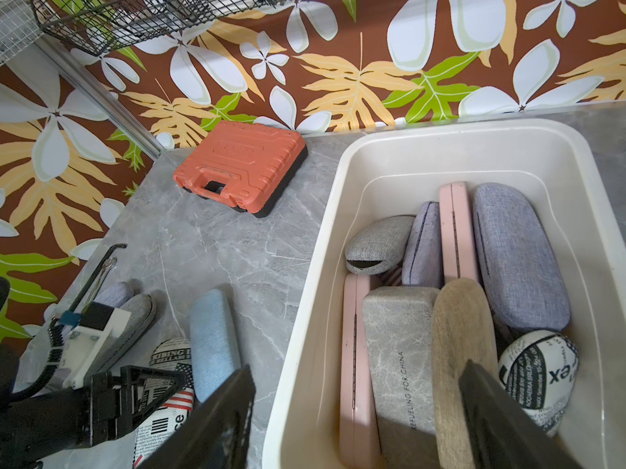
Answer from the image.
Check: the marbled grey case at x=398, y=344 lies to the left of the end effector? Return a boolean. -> false
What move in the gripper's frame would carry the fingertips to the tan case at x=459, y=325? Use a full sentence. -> It's 0.069 meters right, 0.036 meters down and 0.064 meters forward in the gripper's frame.
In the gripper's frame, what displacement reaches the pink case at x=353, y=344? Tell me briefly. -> Move 0.003 meters right, 0.113 meters down and 0.119 meters forward.
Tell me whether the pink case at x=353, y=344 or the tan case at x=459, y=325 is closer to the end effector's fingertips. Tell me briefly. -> Closest is the tan case.
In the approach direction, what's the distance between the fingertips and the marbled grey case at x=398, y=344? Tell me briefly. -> Approx. 0.098 meters.
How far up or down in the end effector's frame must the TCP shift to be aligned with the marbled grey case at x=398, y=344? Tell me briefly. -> Shift 0.090 meters down.
